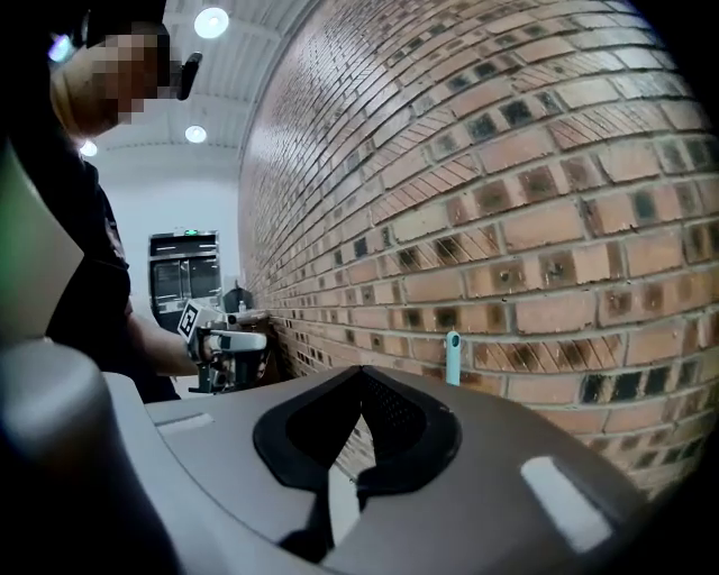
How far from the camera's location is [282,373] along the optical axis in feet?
3.996

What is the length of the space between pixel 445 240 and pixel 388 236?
127mm

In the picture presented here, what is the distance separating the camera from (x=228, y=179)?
3602mm

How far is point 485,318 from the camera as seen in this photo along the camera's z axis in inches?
8.99

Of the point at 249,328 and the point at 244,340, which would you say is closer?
the point at 244,340

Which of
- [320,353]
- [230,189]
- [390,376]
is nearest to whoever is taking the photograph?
[390,376]

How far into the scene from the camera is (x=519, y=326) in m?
0.190

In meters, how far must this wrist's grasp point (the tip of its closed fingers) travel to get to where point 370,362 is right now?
0.375

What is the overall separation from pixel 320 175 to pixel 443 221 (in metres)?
0.478

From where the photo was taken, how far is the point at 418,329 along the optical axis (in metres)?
0.323

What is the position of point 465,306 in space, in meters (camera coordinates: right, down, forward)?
(0.167, 0.036, 0.252)

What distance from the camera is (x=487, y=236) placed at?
0.707 feet

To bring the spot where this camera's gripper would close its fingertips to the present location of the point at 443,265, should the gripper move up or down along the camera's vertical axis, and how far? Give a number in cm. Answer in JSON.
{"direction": "up", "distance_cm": 8.5}

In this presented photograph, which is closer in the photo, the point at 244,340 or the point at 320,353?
the point at 244,340

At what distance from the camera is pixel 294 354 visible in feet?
3.157

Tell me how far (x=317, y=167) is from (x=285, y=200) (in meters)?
0.357

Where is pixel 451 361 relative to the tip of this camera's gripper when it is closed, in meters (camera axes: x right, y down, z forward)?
(0.156, 0.078, 0.148)

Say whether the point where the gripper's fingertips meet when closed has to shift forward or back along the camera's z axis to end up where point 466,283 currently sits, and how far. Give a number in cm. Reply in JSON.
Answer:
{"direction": "forward", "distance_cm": 14.1}

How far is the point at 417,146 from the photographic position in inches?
10.65

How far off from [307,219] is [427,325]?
22.67 inches

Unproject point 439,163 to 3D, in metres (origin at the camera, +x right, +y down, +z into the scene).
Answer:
(0.135, -0.213, 0.248)

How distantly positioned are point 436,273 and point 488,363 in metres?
0.176

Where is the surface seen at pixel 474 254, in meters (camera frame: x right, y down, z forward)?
(0.173, -0.046, 0.233)

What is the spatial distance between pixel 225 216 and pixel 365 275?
5153 mm

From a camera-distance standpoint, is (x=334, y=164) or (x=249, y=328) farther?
(x=249, y=328)

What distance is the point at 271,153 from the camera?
1048mm

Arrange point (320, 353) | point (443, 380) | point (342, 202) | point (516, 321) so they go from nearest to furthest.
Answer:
1. point (516, 321)
2. point (443, 380)
3. point (342, 202)
4. point (320, 353)
